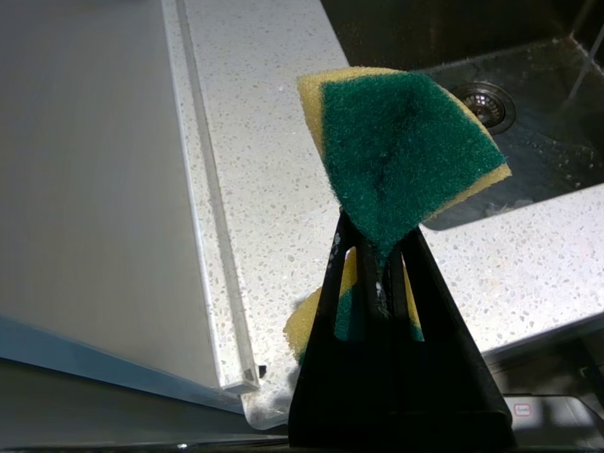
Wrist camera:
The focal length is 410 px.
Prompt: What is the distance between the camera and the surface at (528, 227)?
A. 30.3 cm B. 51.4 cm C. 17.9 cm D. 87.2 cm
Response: A. 30.3 cm

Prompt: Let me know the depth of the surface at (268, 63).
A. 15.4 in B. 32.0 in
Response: A. 15.4 in

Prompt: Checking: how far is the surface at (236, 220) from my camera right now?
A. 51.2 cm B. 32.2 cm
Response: B. 32.2 cm

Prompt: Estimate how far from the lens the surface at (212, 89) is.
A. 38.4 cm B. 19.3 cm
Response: A. 38.4 cm

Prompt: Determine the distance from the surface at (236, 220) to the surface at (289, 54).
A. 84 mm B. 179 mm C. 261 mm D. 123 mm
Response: B. 179 mm

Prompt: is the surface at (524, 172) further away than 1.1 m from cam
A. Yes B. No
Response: B. No

